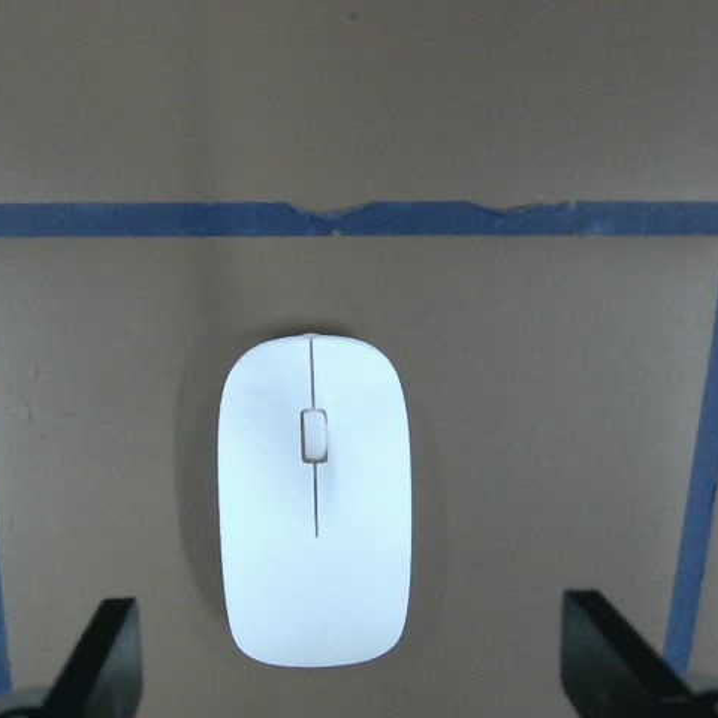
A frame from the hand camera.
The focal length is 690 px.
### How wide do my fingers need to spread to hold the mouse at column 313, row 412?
5.7 centimeters.

